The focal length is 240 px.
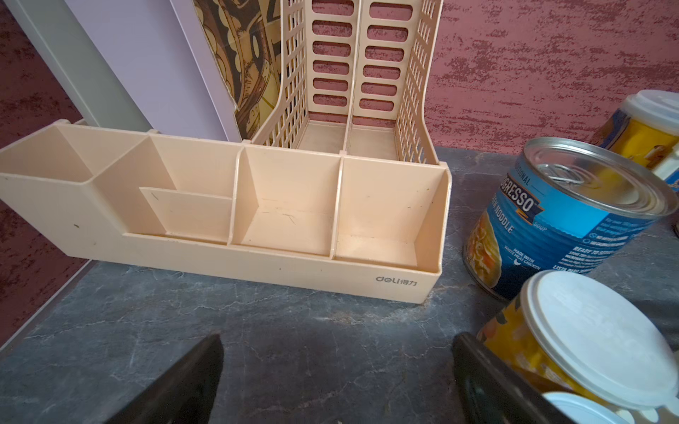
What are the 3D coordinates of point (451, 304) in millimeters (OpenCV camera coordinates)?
(102, 78, 211)

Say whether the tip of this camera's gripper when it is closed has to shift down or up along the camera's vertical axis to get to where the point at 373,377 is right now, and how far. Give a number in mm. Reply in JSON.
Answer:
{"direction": "down", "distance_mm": 61}

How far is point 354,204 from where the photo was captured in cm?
21.9

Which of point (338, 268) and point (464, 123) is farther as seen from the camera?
point (464, 123)

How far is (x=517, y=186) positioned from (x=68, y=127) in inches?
14.00

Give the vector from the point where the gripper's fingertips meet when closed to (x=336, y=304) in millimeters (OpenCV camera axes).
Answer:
(-1, 25, 110)

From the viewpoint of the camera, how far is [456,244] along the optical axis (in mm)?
259

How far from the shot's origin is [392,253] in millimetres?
233

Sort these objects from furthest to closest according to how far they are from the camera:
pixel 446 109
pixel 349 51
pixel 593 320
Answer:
pixel 446 109 → pixel 349 51 → pixel 593 320

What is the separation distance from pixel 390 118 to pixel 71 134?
15.45 inches

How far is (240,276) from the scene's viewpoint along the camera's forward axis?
0.208 m

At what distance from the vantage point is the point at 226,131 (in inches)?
8.09

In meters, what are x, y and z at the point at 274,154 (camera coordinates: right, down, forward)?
(-0.050, -0.042, 0.191)

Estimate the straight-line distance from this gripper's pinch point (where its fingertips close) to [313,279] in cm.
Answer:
10.3

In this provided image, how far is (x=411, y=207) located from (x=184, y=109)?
204 millimetres

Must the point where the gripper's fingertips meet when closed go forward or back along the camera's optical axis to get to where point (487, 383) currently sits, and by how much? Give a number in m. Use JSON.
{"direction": "back", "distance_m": 0.021}

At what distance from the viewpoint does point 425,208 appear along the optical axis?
0.689 ft

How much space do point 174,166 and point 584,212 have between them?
0.994 feet

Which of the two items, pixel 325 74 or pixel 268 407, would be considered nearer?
pixel 268 407

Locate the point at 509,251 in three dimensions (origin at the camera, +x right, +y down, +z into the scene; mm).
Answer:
(138, 30, 190)

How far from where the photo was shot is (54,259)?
0.724ft

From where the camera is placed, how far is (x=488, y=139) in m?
0.427

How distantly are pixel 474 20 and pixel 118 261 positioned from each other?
19.44 inches

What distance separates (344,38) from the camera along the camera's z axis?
1.149 feet

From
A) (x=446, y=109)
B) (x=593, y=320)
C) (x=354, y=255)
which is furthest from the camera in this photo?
(x=446, y=109)

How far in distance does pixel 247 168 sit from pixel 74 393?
17.9 cm

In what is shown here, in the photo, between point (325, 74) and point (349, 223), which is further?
point (325, 74)
